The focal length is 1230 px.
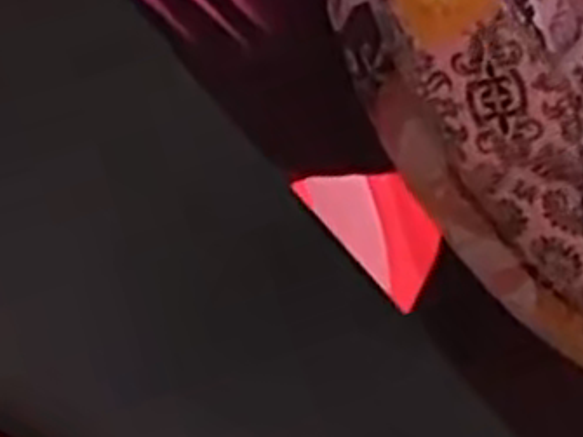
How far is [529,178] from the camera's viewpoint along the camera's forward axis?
0.374 meters

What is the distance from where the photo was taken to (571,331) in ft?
1.508

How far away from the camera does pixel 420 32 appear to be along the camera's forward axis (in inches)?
14.84

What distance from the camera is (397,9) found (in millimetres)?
382

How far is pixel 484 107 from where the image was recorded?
0.372 m

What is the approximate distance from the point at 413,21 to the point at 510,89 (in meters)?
0.038

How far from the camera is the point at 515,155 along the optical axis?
0.372 metres

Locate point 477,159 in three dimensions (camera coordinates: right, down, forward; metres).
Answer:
(0.058, -0.019, 0.387)

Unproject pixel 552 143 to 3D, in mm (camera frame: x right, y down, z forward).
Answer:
(76, -22, 360)

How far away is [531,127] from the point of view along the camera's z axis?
36.3 cm

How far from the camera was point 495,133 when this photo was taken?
0.374m

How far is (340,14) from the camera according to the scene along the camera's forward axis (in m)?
0.475

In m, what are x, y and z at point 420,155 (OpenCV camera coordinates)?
(0.048, -0.023, 0.461)
